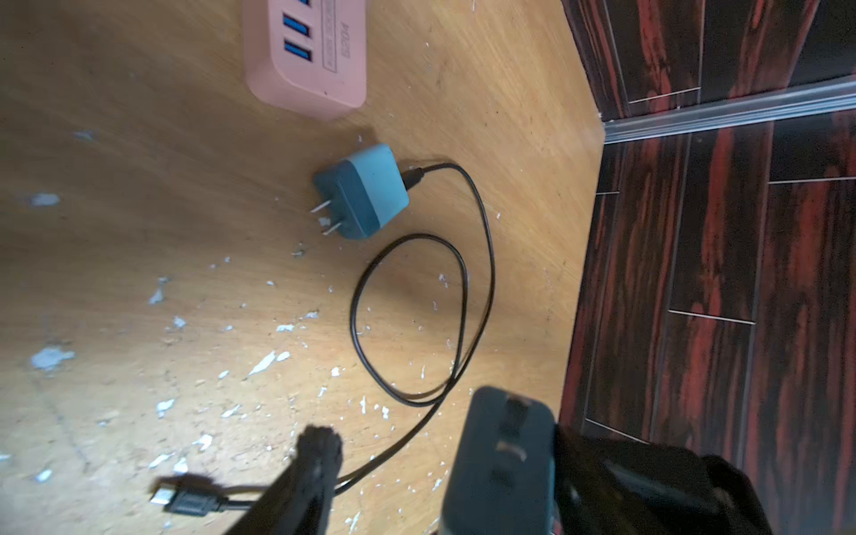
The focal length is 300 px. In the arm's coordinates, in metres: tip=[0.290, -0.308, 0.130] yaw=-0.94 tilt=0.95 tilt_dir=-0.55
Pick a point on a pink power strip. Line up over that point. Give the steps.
Pink power strip: at (304, 38)
Spot straight below the gripper: (438, 441)
Offset right in the image ≈ 0.012 m (measured parallel to the ground, though from here the point appears left of the landing spot)
Offset up in the image ≈ 0.141 m
Image right, in the arm's axes = (cos(yaw), sin(yaw)) = (cos(-0.94), sin(-0.94)) = (0.590, -0.808)
Image up, in the arm's axes = (-sin(yaw), cos(yaw)) = (0.808, 0.590)
Move = offset right × image right + offset up × image up = 0.012 × (0.590, -0.808) + 0.141 × (0.808, 0.590) = (0.121, 0.073) m
Goal = tip + move = (0.290, -0.308) + (0.121, 0.073) = (0.411, -0.235) m
Distance to move = √(0.121² + 0.073²) = 0.141 m
Lined up to begin with (within 0.02 m)? 0.141 ≥ 0.02, so no
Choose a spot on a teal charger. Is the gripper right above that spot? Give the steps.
Teal charger: at (361, 186)
Spot straight below the gripper: (438, 441)
Offset right in the image ≈ 0.042 m (measured parallel to the ground, though from here the point appears left of the landing spot)
Offset up in the image ≈ 0.082 m
Image right, in the arm's axes = (cos(yaw), sin(yaw)) = (cos(-0.94), sin(-0.94)) = (0.590, -0.808)
Image up, in the arm's axes = (-sin(yaw), cos(yaw)) = (0.808, 0.590)
Move = offset right × image right + offset up × image up = 0.042 × (0.590, -0.808) + 0.082 × (0.808, 0.590) = (0.091, 0.014) m
Goal = tip + move = (0.290, -0.308) + (0.091, 0.014) = (0.381, -0.294) m
Distance to move = √(0.091² + 0.014²) = 0.092 m
Lined up (within 0.02 m)? 0.092 ≥ 0.02, so no
